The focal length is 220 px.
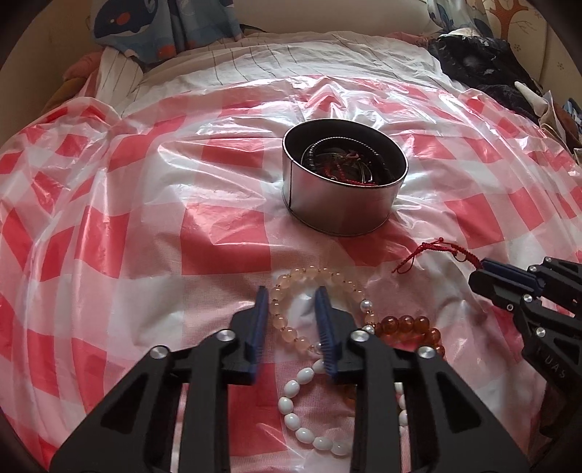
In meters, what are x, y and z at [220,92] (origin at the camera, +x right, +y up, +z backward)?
(-0.102, 0.216, -0.274)

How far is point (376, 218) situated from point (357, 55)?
0.667m

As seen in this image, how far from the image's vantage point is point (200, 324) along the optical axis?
0.354 feet

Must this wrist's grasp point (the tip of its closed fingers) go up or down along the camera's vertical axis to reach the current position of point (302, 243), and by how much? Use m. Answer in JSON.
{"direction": "up", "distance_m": 0.031}

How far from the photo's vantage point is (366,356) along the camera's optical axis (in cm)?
6.6

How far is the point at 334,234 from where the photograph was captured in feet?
0.507

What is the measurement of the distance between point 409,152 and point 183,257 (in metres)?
0.233

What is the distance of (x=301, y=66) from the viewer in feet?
1.421

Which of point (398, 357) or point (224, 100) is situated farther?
point (224, 100)

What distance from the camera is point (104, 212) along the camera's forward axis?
13.8 cm

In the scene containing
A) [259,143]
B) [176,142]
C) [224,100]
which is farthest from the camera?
[224,100]

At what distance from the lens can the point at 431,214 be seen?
16.2 cm

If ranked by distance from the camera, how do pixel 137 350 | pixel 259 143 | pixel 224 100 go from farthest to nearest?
1. pixel 224 100
2. pixel 259 143
3. pixel 137 350

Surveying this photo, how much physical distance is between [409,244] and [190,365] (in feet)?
0.500

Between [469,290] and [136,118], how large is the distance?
1.558 feet

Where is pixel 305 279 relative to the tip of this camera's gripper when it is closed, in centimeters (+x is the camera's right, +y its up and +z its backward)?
(0.9, 1.0, 0.2)

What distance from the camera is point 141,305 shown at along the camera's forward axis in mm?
112

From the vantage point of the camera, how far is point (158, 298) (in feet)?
0.371

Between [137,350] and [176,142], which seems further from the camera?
[176,142]

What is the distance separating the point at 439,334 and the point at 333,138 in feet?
0.563

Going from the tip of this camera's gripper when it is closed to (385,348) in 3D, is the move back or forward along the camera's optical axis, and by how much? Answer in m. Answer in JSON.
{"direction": "back", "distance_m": 0.062}

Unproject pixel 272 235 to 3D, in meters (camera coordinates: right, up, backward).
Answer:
(-0.010, 0.001, -0.141)

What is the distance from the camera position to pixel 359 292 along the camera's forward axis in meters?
0.128

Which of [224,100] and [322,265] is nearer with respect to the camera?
[322,265]

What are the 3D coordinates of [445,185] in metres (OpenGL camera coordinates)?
(0.154, 0.052, -0.179)

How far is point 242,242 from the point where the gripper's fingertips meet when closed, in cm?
4.2

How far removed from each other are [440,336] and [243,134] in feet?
0.811
